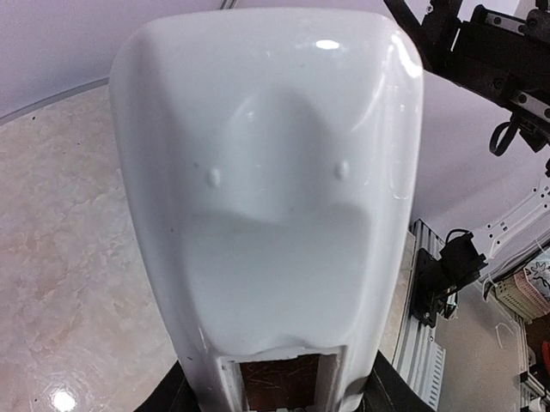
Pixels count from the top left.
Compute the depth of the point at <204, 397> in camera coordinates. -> Its depth is about 6.3 centimeters.
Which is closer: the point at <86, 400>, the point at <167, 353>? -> The point at <86, 400> is the nearer one.
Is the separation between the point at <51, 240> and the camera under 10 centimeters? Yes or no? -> No.
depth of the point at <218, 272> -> Depth: 5.2 centimeters.
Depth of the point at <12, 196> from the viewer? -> That's 28.0 centimeters.
